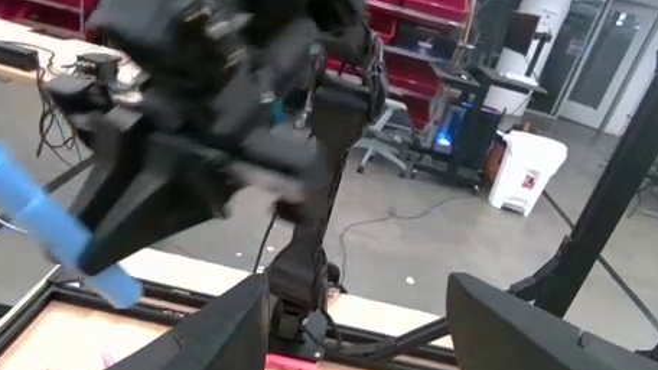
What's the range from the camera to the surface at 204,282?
81.4 cm.
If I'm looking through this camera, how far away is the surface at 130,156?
24.5 cm.
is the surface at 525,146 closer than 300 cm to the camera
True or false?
False.
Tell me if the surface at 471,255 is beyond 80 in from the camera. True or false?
True.
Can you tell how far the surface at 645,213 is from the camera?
482.2 cm.
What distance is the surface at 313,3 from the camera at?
33.0 cm.
